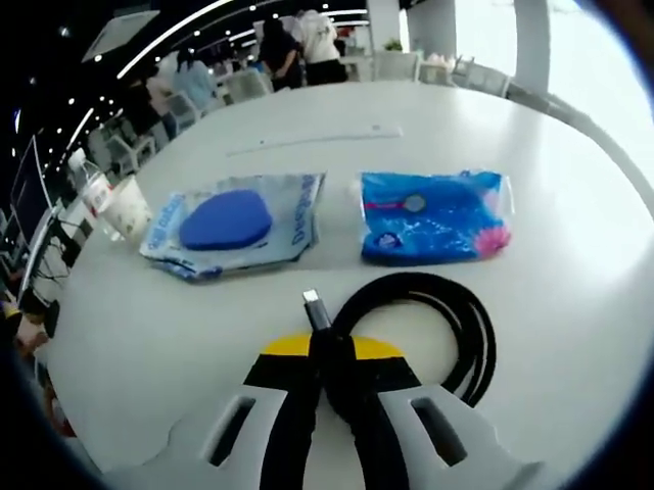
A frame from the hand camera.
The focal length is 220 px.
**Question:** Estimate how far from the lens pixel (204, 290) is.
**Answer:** About 0.156m.

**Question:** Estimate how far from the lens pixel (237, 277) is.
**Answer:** About 0.161m.

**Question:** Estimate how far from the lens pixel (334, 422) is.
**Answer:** About 0.088m.

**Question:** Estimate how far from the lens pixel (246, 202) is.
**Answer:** About 0.200m.

